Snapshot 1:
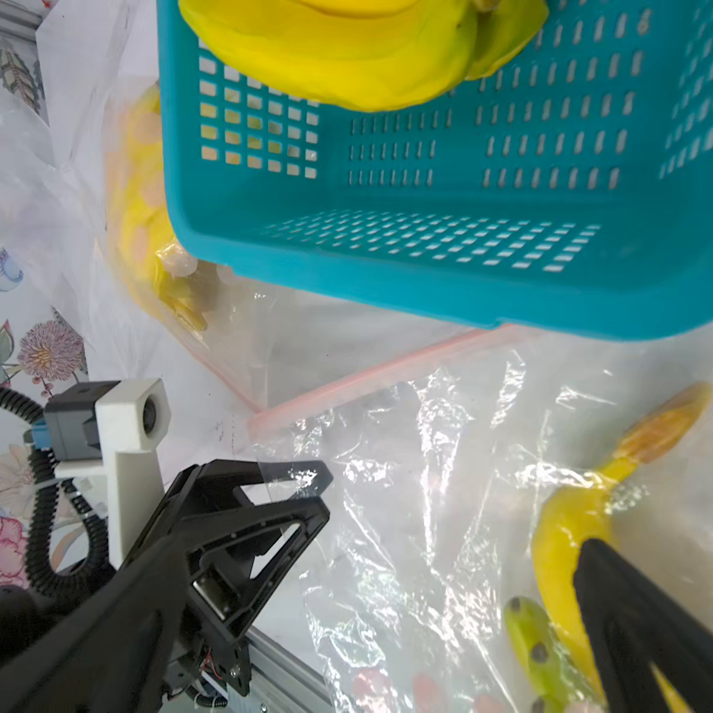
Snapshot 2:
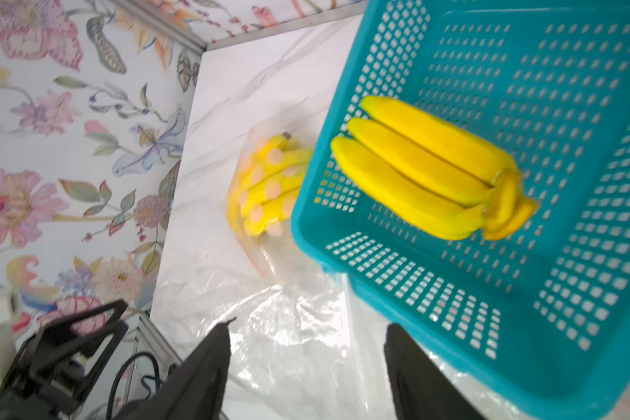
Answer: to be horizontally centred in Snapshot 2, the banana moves left.
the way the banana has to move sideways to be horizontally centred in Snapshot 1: left.
